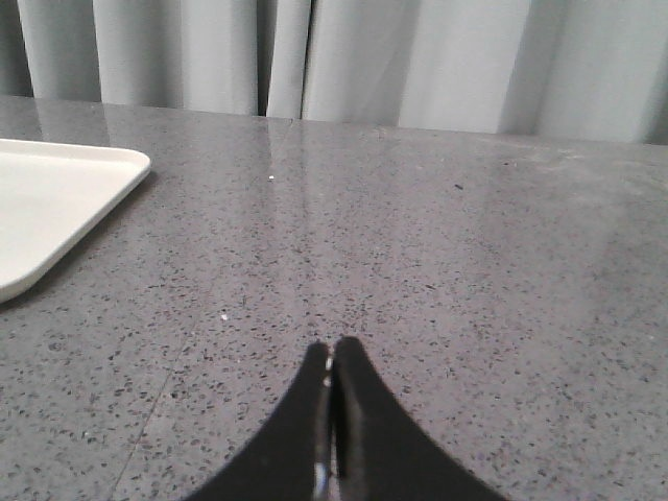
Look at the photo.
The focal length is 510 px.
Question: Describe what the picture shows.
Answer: A dark, pointed gripper reaches in from the bottom over a speckled grey countertop, with a flat white object with rounded corners at the left edge and pale vertical folds or panels behind.

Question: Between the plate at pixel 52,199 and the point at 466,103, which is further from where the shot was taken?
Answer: I'd go with the point at 466,103.

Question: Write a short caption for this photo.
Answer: A white tray-like object sits at the left of a speckled stone surface.

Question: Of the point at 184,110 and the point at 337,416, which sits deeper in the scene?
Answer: Farther: the point at 184,110

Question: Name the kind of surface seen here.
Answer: A speckled grey stone-like countertop

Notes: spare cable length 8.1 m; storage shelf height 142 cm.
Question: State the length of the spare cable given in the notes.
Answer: The spare cable is 8.1 m long.

